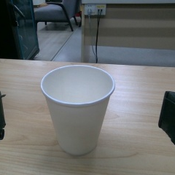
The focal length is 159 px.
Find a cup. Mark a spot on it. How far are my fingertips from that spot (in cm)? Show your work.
Where the fingertips would meet: at (80, 96), depth ≈ 11.2 cm
Cup: at (78, 107), depth ≈ 13.7 cm
Ahead = object depth − fingertip depth = 13.7 − 11.2 = 2.5 cm
Right of the fingertips ≈ 0.0 cm
Down from the fingertips ≈ 1.1 cm
Straight-line distance = √(ahead² + right² + down²) = √(2.5² + 0.0² + 1.1²) = 2.7 cm
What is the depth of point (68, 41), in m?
2.637
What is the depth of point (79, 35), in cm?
288.2
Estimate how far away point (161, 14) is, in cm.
121.8
